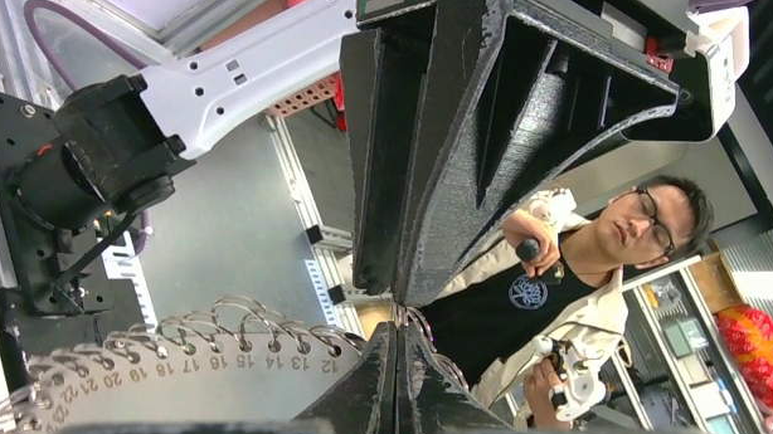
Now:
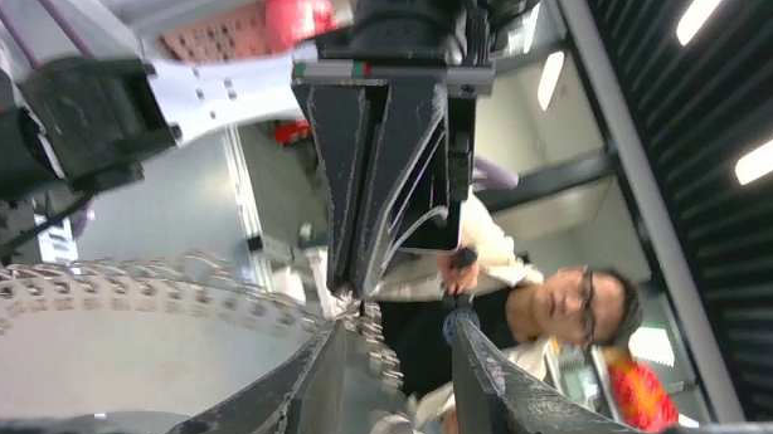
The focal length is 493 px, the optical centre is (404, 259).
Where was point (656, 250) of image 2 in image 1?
[761, 182]
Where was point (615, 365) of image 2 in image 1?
[722, 313]
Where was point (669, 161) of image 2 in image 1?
[765, 79]
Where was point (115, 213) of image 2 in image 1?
[172, 224]
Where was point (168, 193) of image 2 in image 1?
[222, 199]
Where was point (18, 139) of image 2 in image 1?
[64, 172]
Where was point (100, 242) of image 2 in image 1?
[160, 257]
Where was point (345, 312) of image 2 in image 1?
moved
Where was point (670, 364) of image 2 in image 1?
out of view
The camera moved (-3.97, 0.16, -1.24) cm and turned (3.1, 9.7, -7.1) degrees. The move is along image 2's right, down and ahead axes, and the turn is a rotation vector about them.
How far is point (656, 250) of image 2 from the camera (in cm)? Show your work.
Match in image 1: (761, 182)
Lens distortion: small
With the camera's turn undone = (761, 182) rotated by (-3.1, -9.7, 7.1) degrees = (650, 251)
Disparity in x = 650 − 656 = -6 px, too small to triangulate
Estimated depth ≈ 330.3 cm
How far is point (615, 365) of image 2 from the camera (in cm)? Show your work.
Match in image 1: (722, 313)
Lens distortion: small
With the camera's turn undone = (722, 313) rotated by (-3.1, -9.7, 7.1) degrees = (607, 365)
Disparity in x = 607 − 615 = -8 px, too small to triangulate
Estimated depth ≈ 294.5 cm
